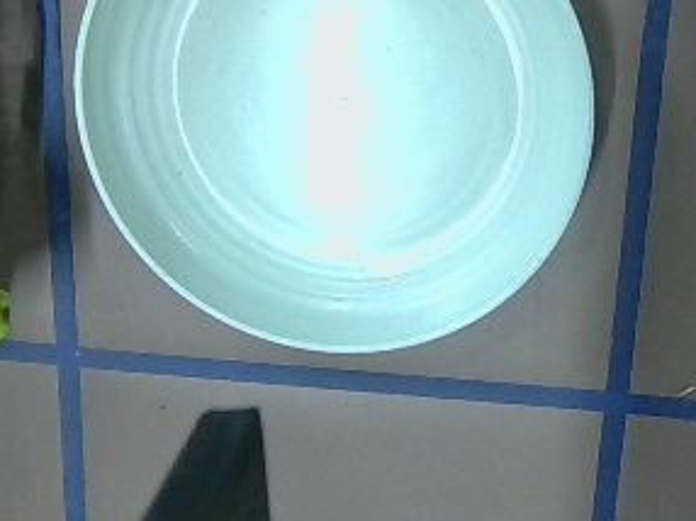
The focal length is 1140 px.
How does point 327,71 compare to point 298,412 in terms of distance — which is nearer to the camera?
point 327,71

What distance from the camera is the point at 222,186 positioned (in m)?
0.47

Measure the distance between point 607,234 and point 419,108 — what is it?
0.09m

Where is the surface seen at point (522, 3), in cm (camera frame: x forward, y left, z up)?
(41.1, -6.4, 9.5)

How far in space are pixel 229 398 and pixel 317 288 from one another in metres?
0.07

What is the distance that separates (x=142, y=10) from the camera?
0.44 meters

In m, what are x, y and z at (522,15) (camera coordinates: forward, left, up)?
(0.414, -0.064, 0.091)

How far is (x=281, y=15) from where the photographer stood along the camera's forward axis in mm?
438

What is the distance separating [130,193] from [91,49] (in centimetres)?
5.7

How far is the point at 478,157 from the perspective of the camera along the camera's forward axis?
0.44 meters

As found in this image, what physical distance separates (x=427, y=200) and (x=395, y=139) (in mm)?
28

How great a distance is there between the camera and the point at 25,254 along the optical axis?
50.6cm

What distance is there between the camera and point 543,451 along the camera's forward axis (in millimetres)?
496

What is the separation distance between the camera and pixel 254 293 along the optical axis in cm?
47.2

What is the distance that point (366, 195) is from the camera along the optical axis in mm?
458

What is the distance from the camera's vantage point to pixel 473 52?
1.404 feet

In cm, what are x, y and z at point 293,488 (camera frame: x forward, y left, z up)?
(52.7, 2.3, -10.0)

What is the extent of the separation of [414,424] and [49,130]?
195 mm

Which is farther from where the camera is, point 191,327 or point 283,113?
point 191,327

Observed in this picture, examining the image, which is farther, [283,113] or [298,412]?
[298,412]

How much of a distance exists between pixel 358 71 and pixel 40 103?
5.23 inches
